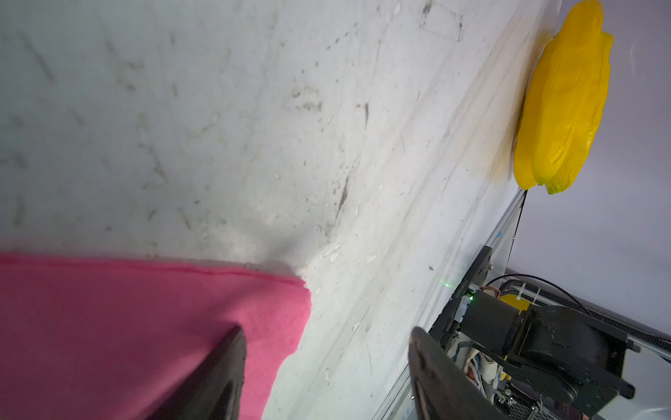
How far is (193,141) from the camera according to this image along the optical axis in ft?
0.22

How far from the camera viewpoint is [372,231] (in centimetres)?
14.1

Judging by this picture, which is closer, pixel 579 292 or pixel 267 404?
pixel 267 404

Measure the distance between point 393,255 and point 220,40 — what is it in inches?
5.81

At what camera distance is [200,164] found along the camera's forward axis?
7.0cm

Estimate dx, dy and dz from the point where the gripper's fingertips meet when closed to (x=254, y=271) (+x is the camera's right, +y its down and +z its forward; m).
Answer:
(-0.029, -0.027, -0.001)

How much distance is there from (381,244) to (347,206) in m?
0.05

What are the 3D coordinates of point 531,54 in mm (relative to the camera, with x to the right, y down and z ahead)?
(223, -157, 260)

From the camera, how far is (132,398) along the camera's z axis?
7.4 cm

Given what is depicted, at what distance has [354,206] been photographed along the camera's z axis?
0.12m

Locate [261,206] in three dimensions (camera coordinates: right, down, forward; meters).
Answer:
(-0.025, 0.000, 0.087)

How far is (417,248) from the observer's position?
192 mm

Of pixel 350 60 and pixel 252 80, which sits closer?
pixel 252 80

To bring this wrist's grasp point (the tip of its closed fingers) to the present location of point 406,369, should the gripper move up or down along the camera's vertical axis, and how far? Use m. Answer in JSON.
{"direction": "down", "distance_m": 0.122}

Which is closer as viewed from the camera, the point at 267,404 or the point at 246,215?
the point at 246,215

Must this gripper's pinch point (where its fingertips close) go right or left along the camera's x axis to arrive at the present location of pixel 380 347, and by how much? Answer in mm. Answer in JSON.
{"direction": "right", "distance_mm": 43}

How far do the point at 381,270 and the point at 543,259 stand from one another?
0.60 meters

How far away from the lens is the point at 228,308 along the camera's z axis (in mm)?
87

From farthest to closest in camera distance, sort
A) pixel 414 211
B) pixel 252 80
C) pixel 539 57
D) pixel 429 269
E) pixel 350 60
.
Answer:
1. pixel 539 57
2. pixel 429 269
3. pixel 414 211
4. pixel 350 60
5. pixel 252 80

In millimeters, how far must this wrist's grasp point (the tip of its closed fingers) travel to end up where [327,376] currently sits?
78

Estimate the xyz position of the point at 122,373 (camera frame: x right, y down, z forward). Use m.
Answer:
(-0.062, 0.046, 0.070)

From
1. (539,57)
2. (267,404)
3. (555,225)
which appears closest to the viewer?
(267,404)

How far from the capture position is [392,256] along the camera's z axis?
16.7 cm

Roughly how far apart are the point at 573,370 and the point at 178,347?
355 mm

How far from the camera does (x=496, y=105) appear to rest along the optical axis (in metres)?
0.23

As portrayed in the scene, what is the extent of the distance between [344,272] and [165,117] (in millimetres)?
105

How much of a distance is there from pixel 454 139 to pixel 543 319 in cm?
25.5
